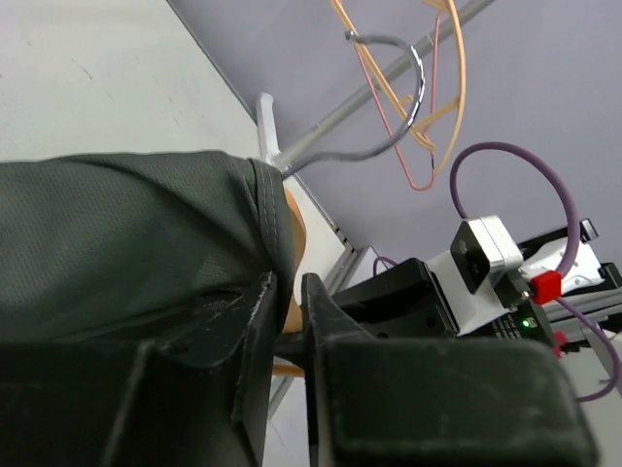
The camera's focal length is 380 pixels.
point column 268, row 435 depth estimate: 19.3 inches
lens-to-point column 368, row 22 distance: 26.5 inches
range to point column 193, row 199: 6.3 inches
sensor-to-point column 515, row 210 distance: 28.3 inches
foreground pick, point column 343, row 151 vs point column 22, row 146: Point column 22, row 146
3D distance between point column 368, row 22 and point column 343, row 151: 9.4 inches
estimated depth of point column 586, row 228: 18.1 inches
